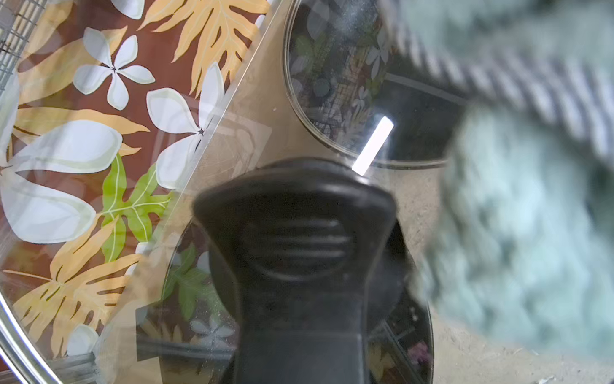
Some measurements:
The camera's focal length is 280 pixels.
distance camera the spot at [201, 136]
[cm] ~53 cm
distance from camera to the cloth located at [556, 235] in cm? ~5 cm
How far away from the viewer does the spot at [115, 190] sit in cm? ~45 cm
